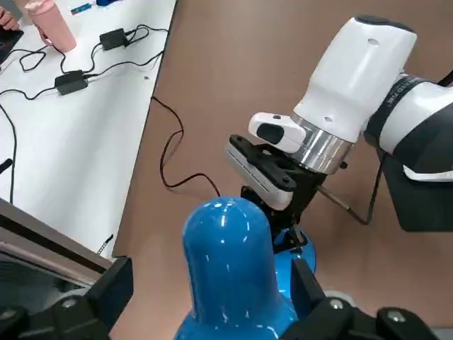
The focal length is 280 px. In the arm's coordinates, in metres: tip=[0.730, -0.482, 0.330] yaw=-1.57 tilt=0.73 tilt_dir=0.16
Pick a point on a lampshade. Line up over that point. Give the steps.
Lampshade: at (229, 269)
Where the gripper would land: (213, 263)
Offset right in the picture: about 0.010 m
Offset up in the picture: about -0.004 m
Picture right, in the arm's axes = (cos(yaw), sin(yaw)) = (cos(-1.57), sin(-1.57)) = (0.001, -1.000)
Picture up, in the arm's axes = (-sin(yaw), cos(yaw)) = (1.000, 0.001)
Move = offset right * picture right + offset up * picture up = 0.010 * (0.001, -1.000) + (-0.004) * (1.000, 0.001) = (-0.004, -0.010) m
Goal = tip + move = (0.730, -0.482) + (-0.004, -0.010) = (0.726, -0.492) m
Distance to move = sqrt((-0.004)^2 + (-0.010)^2) = 0.011 m
Lined up before the move (within 0.02 m)? 0.011 < 0.02, so yes
